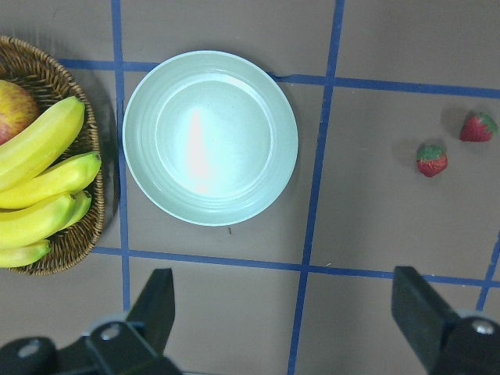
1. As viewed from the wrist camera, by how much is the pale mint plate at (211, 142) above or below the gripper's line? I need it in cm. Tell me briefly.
Shift 3.3 centimeters up to line up.
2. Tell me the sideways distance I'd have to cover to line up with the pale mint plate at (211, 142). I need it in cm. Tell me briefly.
Should be 7.0 centimeters to the left.
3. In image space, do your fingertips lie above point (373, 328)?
Yes.
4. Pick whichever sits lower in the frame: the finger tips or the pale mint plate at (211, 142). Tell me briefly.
The finger tips are lower in the frame.
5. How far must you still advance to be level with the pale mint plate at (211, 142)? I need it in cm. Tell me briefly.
The pale mint plate at (211, 142) is 28.1 centimeters ahead.
